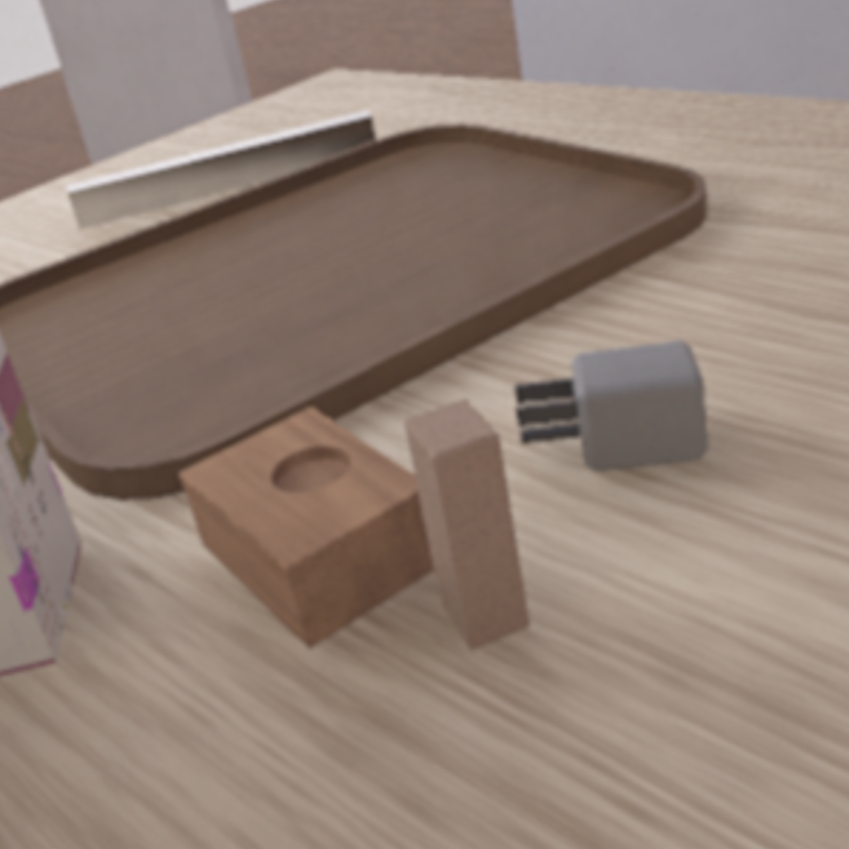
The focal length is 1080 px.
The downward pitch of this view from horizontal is 31 degrees.
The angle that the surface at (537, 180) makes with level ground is 0 degrees.
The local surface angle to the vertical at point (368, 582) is 0 degrees.
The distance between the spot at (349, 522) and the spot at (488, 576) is 40 millimeters.
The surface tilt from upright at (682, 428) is 0 degrees.
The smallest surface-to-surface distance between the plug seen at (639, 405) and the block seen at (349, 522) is 41 millimeters.
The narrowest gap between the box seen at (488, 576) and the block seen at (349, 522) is 13 millimeters.
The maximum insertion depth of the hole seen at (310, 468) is 5 millimeters.
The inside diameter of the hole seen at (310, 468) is 22 millimeters.
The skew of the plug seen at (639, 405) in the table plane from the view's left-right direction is 3 degrees.
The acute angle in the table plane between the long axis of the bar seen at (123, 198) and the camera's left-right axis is 18 degrees.
